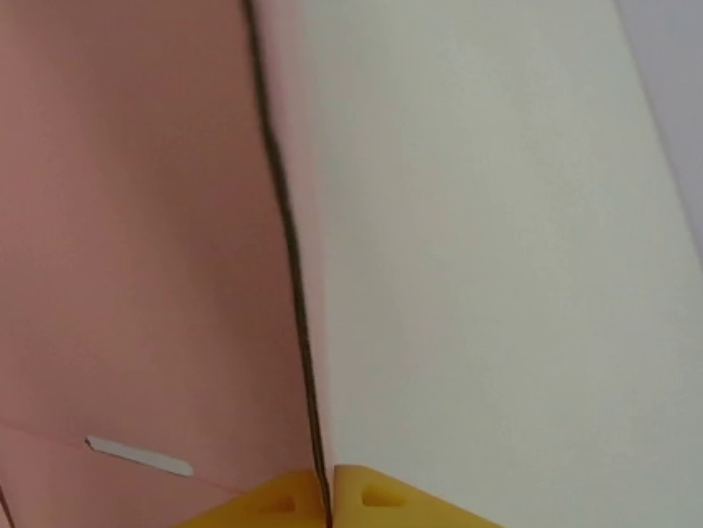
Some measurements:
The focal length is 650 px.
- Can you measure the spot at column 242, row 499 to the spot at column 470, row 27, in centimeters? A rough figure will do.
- Roughly 29 centimeters.
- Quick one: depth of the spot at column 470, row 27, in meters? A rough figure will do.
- Roughly 0.32 meters.
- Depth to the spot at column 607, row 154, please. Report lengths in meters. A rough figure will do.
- Roughly 0.40 meters.
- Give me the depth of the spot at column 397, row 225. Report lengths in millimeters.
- Roughly 277 millimeters.
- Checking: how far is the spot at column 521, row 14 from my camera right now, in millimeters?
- Roughly 352 millimeters.
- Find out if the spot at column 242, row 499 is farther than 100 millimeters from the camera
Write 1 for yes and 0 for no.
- 0
